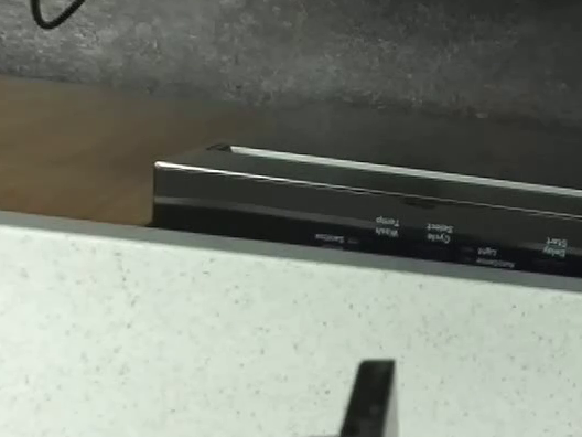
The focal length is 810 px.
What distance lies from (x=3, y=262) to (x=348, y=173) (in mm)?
202

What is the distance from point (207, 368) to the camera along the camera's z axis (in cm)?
43.2

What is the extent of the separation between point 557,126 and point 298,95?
402 millimetres

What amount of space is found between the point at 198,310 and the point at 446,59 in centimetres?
89.9

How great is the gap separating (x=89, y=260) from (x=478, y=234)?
20.8 cm

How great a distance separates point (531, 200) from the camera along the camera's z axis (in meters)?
0.477

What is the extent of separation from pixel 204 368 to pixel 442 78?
2.949 feet

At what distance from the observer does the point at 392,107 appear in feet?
4.135

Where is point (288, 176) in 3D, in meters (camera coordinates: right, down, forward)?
(0.000, -0.025, 0.490)

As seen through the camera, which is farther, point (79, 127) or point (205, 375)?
point (79, 127)

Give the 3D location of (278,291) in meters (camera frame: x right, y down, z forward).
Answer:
(-0.006, 0.037, 0.416)

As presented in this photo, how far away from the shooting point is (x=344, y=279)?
0.409 metres

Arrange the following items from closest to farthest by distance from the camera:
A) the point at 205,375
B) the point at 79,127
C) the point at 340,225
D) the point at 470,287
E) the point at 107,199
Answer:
the point at 470,287 < the point at 205,375 < the point at 340,225 < the point at 107,199 < the point at 79,127

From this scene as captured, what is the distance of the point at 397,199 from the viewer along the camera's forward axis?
0.467m

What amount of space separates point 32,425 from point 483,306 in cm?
24.7

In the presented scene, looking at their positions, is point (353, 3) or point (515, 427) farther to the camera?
point (353, 3)

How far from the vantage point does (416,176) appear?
1.755 feet

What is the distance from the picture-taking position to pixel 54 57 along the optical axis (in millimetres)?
1350

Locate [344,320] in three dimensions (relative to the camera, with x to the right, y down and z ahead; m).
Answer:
(0.027, 0.052, 0.414)

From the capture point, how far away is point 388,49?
4.081 feet

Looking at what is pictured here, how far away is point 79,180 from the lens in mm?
599

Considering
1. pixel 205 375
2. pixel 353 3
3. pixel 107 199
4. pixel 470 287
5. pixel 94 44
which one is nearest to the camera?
pixel 470 287

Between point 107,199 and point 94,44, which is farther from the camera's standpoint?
point 94,44
